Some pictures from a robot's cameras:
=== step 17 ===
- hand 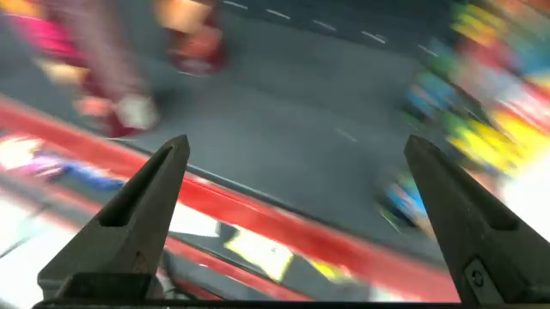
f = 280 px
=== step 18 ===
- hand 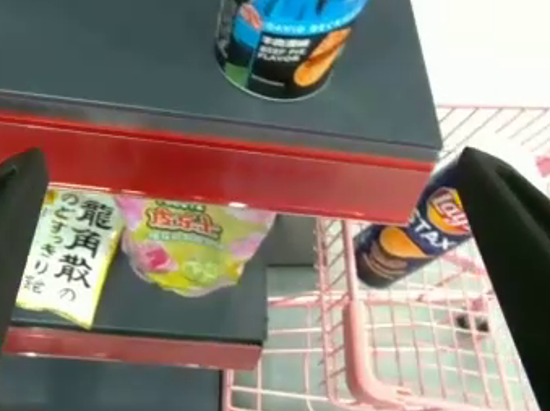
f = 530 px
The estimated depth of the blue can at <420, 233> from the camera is 20 inches.
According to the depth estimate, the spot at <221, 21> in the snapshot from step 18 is 10 inches from the camera.
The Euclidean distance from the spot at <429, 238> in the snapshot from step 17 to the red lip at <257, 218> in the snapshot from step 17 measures 6 inches.
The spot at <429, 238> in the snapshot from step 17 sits 10 inches from the camera.
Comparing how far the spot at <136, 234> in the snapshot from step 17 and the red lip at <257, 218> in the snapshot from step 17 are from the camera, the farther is the red lip at <257, 218> in the snapshot from step 17.
